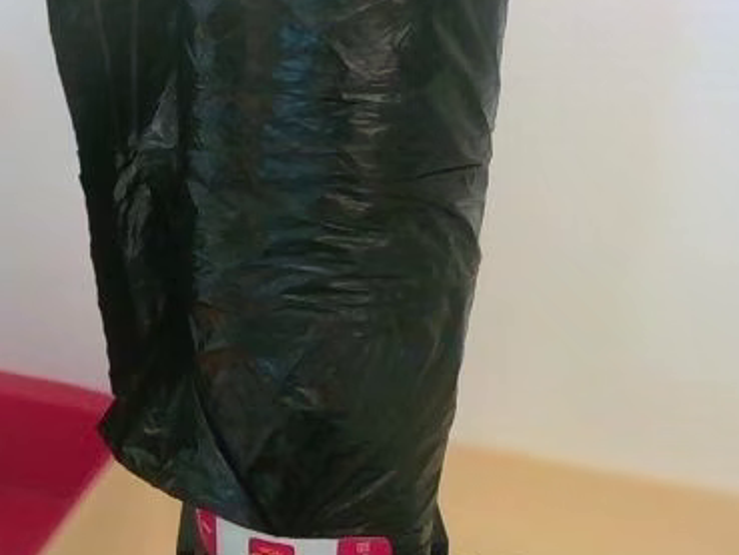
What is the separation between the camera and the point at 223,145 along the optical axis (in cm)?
10.0

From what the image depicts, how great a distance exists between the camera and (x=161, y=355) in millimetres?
114

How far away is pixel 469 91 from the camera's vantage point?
0.339 feet

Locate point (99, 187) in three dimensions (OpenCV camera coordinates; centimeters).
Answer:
(-3.7, -1.2, 10.6)

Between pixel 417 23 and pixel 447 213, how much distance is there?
2.5cm

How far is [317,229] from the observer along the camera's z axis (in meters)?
0.102

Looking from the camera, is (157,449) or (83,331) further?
(83,331)

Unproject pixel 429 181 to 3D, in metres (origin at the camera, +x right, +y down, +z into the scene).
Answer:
(0.007, -0.012, 0.104)

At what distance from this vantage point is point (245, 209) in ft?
0.333

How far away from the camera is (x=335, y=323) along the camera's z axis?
0.346 feet

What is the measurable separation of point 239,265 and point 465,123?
34mm

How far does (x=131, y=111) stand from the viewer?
10.4 centimetres

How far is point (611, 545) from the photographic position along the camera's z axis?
29.6 centimetres

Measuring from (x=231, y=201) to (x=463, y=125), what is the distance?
0.102 ft

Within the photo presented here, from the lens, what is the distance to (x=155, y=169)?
0.106 meters

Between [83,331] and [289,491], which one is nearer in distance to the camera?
[289,491]

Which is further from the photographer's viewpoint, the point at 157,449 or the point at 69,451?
the point at 69,451

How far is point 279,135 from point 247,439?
0.044 metres

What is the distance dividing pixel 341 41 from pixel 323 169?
0.59 inches

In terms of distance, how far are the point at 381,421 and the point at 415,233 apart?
2.8 cm

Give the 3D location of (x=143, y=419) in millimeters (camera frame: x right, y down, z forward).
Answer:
(-35, 22, 117)
